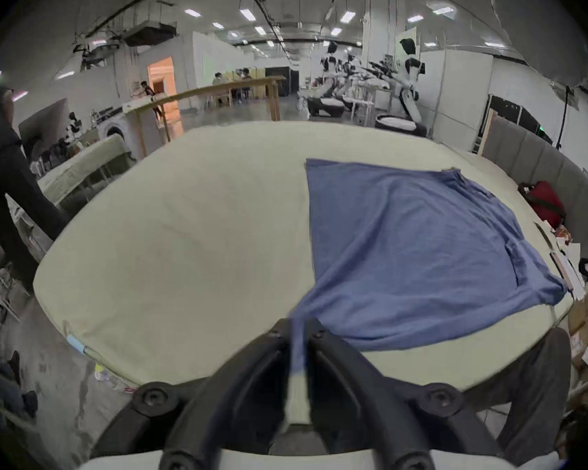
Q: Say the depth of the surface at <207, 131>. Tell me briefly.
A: Close to 90.7 cm.
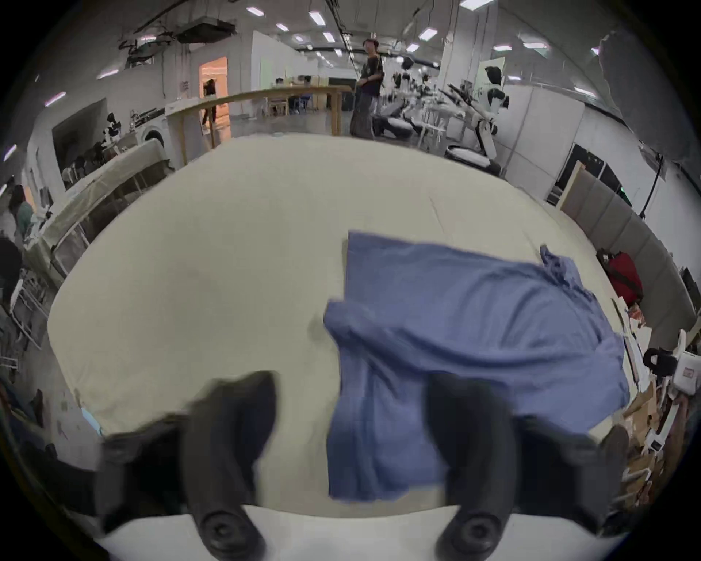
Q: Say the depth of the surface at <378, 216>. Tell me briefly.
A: Close to 37.0 cm.
